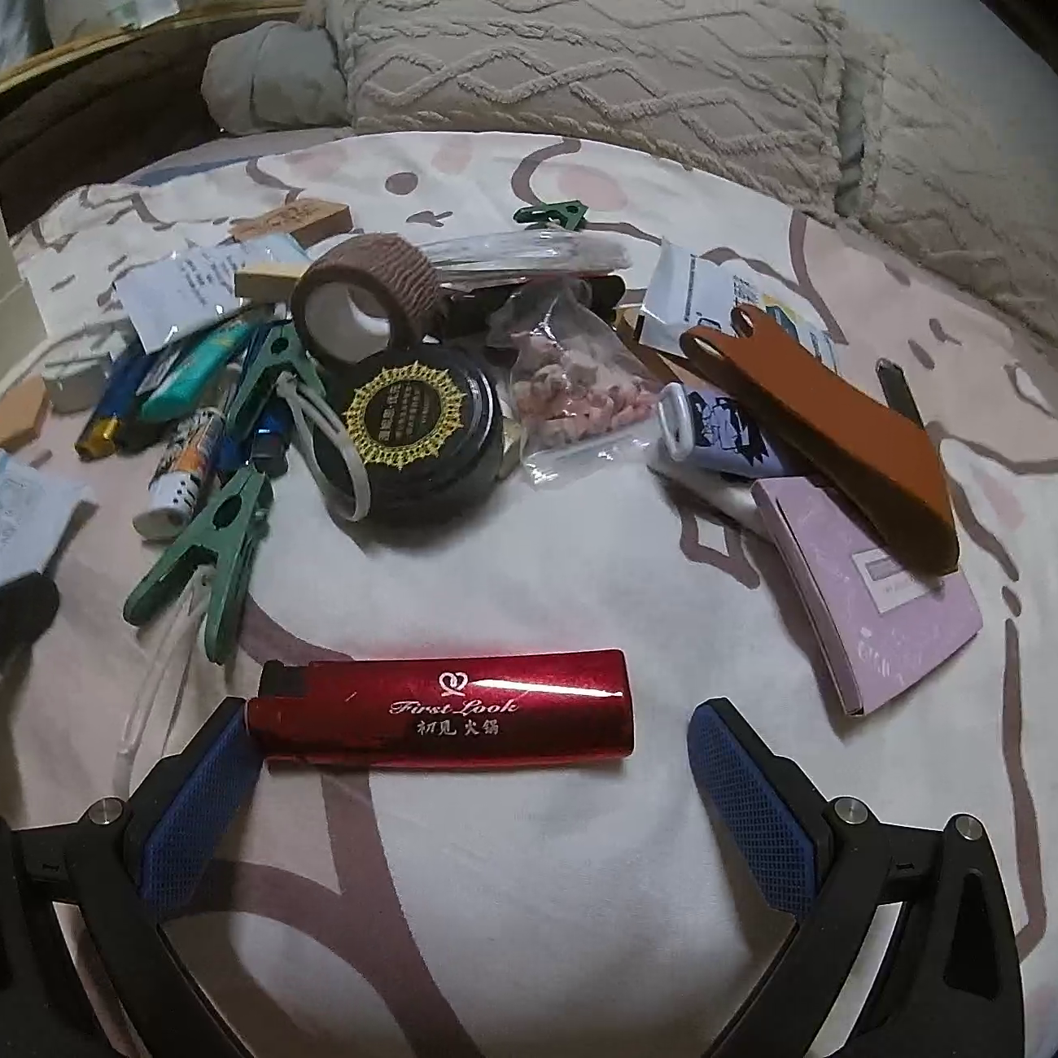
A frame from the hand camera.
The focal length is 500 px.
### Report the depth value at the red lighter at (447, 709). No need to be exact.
Around 0.09 metres

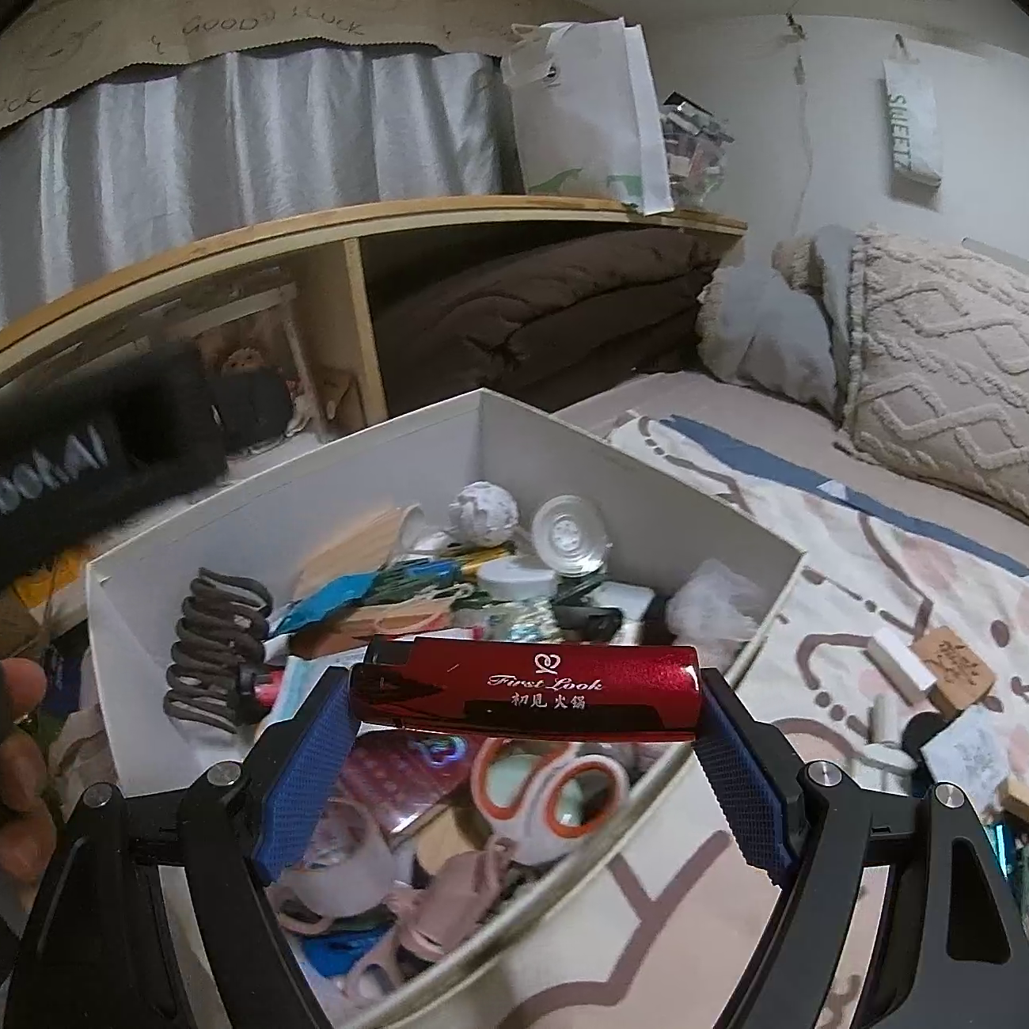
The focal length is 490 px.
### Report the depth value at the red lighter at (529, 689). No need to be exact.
Around 0.10 metres

